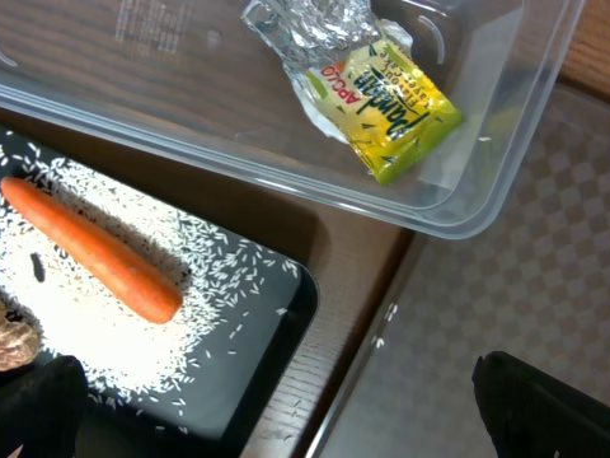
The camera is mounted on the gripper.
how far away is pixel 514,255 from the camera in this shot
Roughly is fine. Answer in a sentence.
The range from the camera to pixel 514,255 is 11 inches.

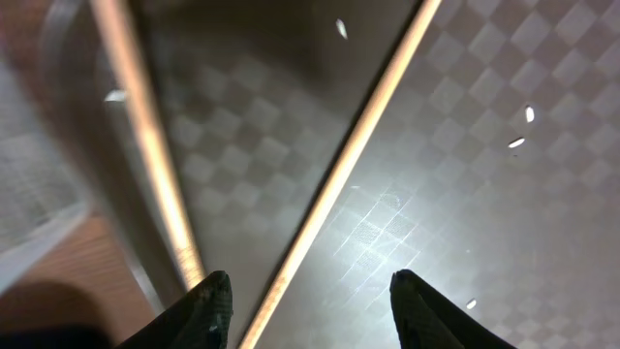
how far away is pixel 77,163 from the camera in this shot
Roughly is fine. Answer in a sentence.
The range from the camera to pixel 77,163 is 6 inches.

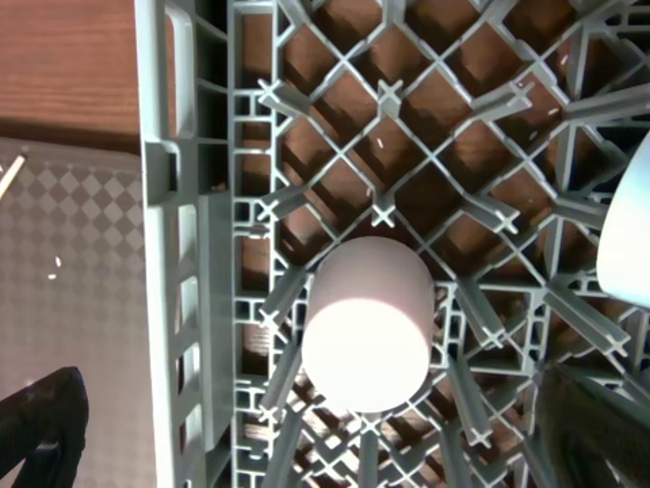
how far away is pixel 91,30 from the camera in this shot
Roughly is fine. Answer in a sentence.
The range from the camera to pixel 91,30 is 11 inches.

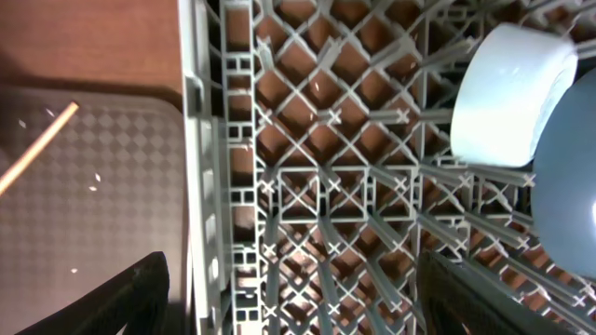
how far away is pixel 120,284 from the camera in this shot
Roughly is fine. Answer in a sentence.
The range from the camera to pixel 120,284 is 3 inches.

